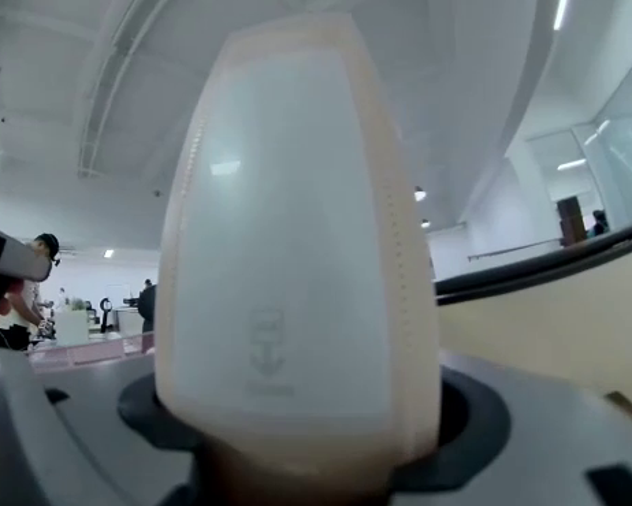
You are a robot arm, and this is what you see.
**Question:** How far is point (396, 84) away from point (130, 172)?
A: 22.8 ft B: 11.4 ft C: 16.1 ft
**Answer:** C

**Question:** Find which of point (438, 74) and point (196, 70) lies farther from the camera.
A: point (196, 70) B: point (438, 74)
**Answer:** B

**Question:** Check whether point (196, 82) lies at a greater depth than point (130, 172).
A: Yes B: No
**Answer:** B

